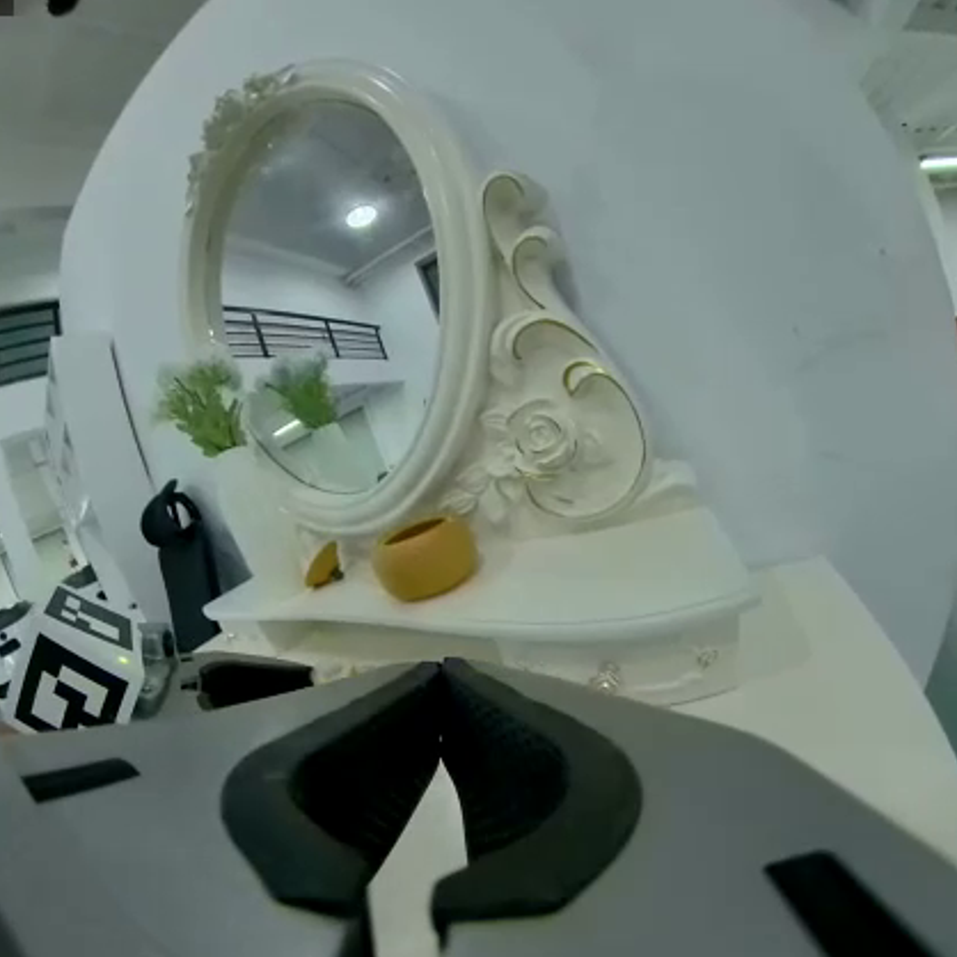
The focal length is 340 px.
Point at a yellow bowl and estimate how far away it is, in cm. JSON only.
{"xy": [424, 557], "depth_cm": 28.4}
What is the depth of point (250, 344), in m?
0.51
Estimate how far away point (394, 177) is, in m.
0.31
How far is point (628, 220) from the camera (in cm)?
23.4
